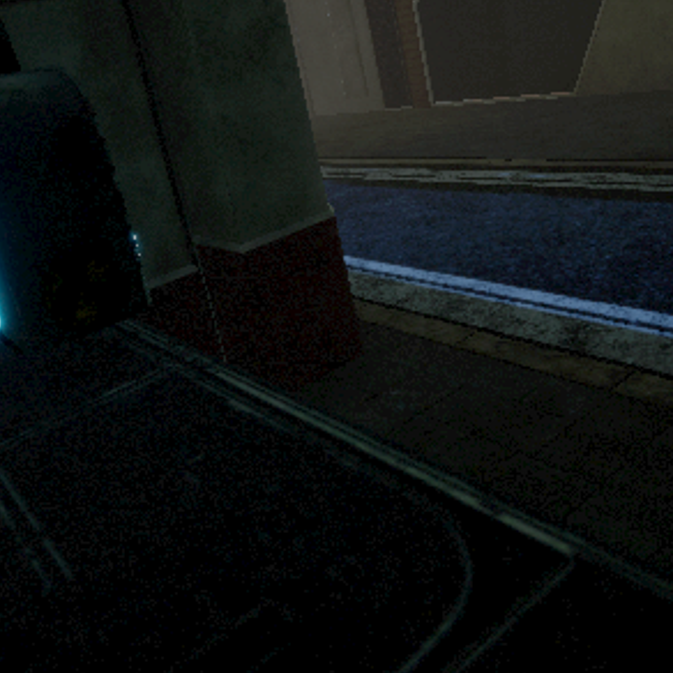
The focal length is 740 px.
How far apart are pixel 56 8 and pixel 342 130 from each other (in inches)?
551

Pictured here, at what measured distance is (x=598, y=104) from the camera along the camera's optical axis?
1327 centimetres

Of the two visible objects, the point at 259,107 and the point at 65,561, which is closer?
the point at 65,561

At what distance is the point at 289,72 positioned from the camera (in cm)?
479

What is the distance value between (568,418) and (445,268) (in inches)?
115

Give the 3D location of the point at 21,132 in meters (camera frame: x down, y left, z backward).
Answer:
(-0.27, 0.42, -0.93)

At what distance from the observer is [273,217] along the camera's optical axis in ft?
16.3

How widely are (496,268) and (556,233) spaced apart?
98 centimetres

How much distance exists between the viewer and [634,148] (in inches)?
380

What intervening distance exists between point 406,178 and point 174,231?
7.09 m

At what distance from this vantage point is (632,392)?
4.46m

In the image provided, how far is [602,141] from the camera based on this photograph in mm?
10424

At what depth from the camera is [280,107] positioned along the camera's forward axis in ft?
15.8

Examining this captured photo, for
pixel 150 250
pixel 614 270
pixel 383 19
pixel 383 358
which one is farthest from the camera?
pixel 383 19

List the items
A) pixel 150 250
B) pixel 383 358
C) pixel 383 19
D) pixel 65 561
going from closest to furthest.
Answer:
pixel 65 561 → pixel 150 250 → pixel 383 358 → pixel 383 19

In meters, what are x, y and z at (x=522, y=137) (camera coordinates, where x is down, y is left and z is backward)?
(-3.33, -3.05, -11.95)

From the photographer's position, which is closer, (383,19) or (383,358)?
(383,358)

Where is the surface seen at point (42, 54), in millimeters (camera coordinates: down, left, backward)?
(-1561, 1631, -3817)

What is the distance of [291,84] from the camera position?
4.82m

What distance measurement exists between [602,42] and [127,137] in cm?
1229

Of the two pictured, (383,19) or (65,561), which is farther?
(383,19)

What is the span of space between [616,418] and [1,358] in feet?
12.4

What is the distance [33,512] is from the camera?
0.73 metres
